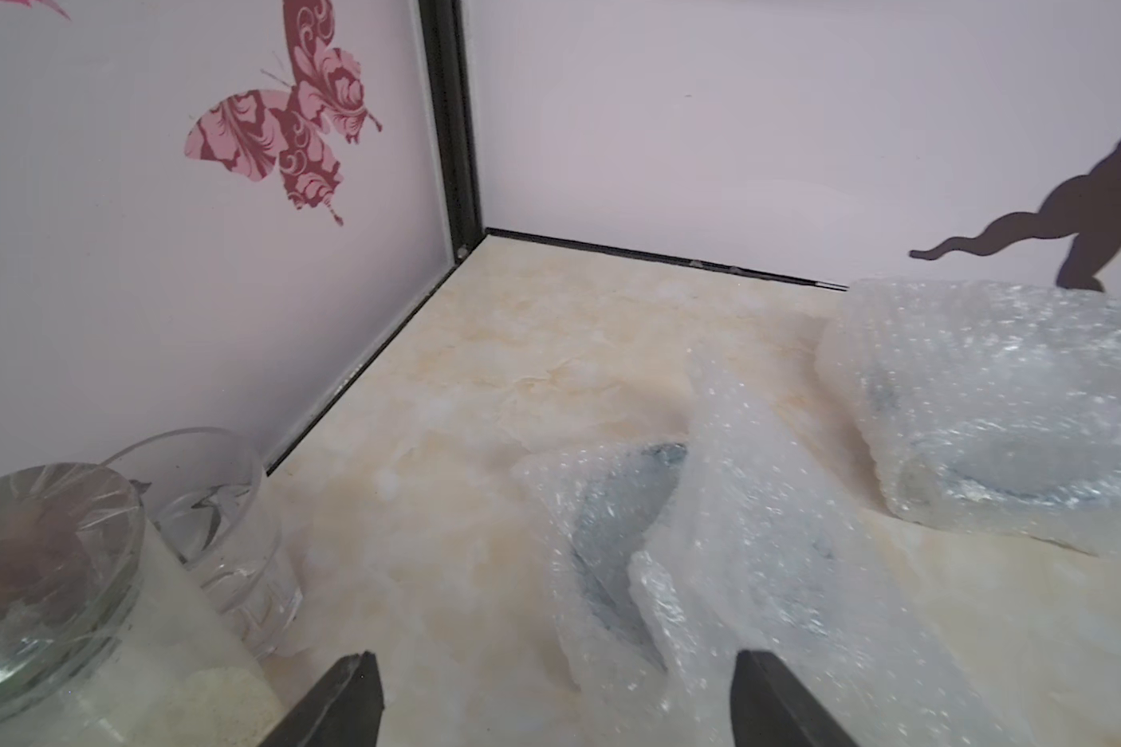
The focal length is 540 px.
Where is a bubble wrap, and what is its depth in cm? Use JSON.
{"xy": [1018, 395], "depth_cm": 27.1}
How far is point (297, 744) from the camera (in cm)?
7.0
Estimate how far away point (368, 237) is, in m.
0.506
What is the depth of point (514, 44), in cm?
51.7
